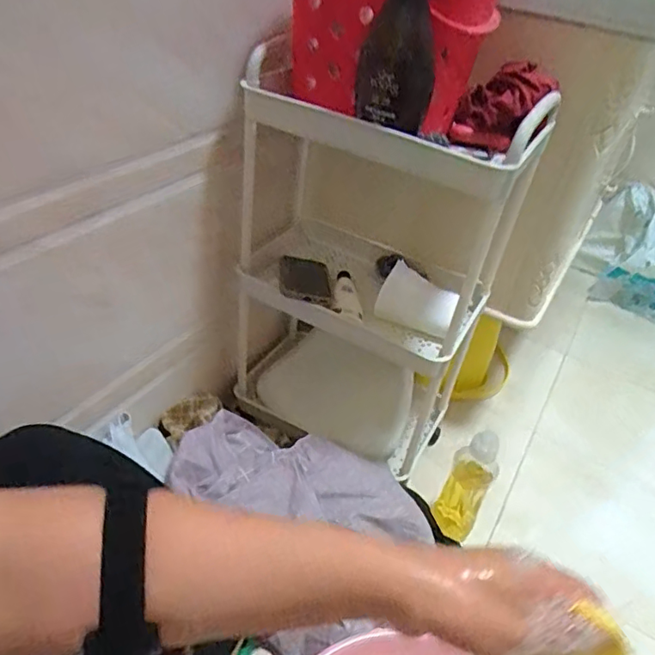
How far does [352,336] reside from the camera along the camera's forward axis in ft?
2.778

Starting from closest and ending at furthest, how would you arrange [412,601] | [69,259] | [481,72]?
[412,601], [69,259], [481,72]

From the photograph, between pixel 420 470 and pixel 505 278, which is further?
pixel 420 470

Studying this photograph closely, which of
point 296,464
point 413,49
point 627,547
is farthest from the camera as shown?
point 627,547

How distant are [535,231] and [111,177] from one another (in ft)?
1.952

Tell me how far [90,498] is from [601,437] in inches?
42.94

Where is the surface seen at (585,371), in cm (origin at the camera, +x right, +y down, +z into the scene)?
(60.5, 10.4, 128.1)

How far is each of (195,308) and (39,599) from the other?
64.8cm

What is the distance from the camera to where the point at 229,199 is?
2.696ft

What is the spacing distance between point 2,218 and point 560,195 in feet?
2.301

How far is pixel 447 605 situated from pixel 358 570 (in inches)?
1.90

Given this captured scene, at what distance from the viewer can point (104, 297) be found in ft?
2.356

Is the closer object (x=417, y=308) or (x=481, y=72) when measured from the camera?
(x=481, y=72)

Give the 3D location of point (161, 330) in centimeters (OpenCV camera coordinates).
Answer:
(-25.5, 0.5, 83.9)

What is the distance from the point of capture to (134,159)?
0.651m

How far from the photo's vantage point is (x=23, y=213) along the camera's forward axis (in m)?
0.542

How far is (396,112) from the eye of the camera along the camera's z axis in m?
0.605

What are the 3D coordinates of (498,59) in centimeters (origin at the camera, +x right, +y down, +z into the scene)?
(22.9, -35.9, 73.4)

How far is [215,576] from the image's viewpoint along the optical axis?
10.69 inches

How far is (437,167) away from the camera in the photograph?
2.169ft

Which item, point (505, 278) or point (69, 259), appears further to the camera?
point (505, 278)

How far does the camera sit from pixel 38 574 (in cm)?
25.5

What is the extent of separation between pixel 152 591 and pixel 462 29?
23.80 inches
